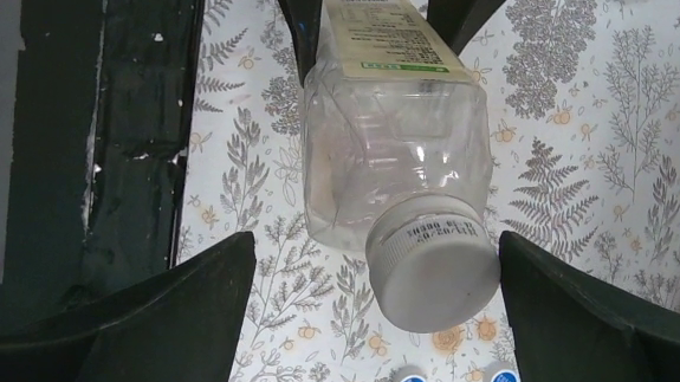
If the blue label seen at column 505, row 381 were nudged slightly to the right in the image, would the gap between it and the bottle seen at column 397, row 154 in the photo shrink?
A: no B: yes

A

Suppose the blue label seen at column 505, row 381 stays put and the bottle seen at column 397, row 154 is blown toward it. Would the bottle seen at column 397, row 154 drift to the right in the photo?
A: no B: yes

B

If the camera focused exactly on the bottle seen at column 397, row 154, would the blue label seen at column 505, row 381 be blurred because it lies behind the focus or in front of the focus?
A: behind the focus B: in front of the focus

A

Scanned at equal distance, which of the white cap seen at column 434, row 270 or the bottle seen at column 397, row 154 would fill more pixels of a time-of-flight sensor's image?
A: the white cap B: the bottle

B

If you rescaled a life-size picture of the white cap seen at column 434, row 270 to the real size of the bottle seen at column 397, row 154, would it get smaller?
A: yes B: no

B

